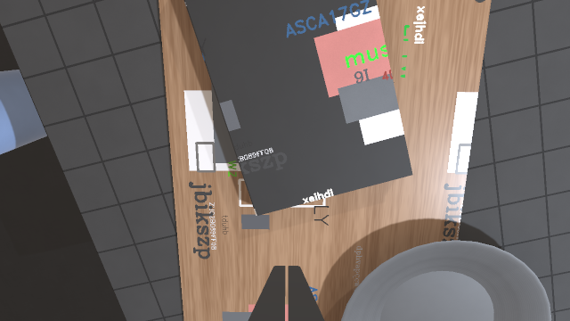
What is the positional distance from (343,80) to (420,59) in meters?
0.064

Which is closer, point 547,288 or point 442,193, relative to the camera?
point 442,193

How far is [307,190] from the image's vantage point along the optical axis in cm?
31.3

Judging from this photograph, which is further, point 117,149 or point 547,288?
point 547,288

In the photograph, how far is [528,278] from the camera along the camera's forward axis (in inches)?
13.02

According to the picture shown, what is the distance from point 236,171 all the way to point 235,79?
0.078m

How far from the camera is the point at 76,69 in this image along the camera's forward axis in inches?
12.16

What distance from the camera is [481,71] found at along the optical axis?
0.306 metres

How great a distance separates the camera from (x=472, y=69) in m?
0.304

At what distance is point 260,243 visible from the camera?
0.347 m

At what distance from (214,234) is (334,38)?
18.7 cm

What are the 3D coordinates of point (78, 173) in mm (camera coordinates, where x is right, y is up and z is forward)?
(-170, -11, 333)

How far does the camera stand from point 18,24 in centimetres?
30.0

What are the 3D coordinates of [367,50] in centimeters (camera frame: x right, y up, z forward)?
(5.8, 7.7, 28.3)

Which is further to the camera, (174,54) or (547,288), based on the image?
(547,288)

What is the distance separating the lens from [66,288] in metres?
1.134

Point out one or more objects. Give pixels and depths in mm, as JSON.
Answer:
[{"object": "book", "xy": [303, 95], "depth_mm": 293}]

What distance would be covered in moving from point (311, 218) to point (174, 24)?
0.186 m
